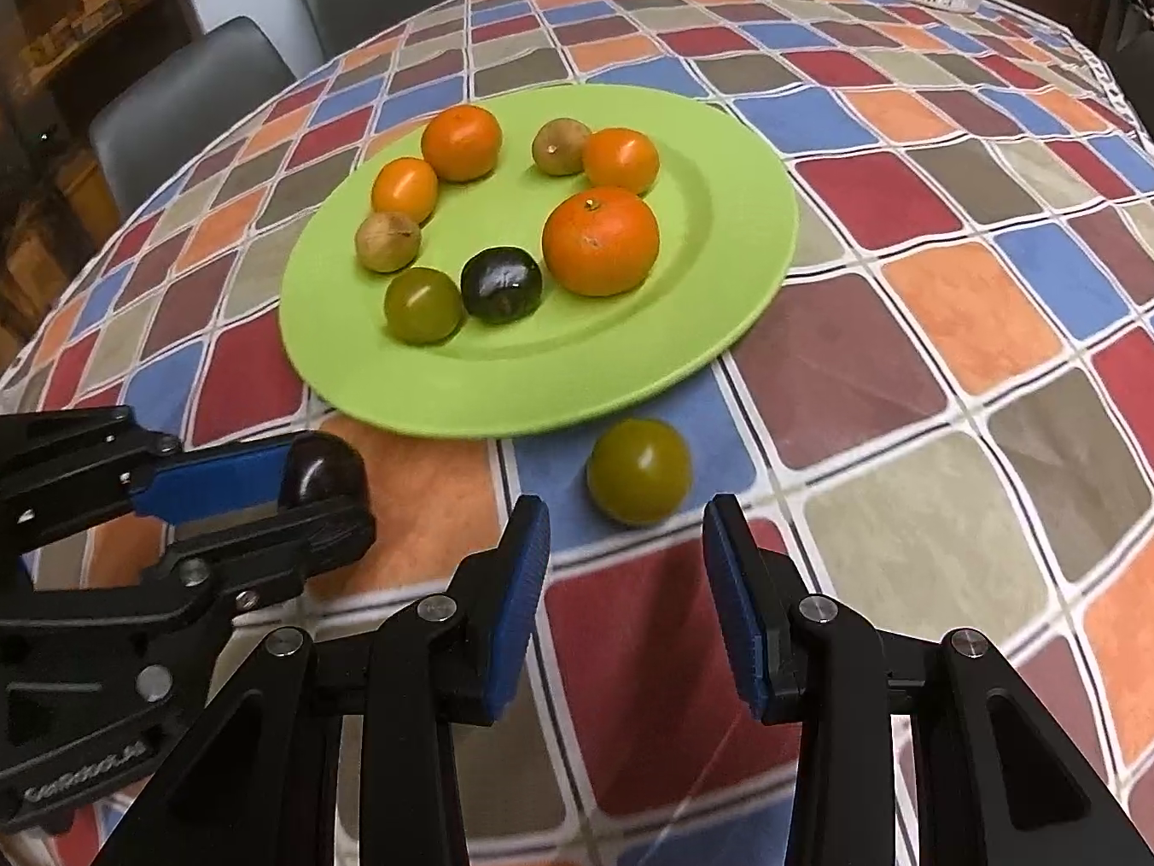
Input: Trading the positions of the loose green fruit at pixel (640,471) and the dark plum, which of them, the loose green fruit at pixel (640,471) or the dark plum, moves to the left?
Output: The loose green fruit
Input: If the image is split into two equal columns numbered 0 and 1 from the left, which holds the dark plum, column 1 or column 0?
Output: Column 0
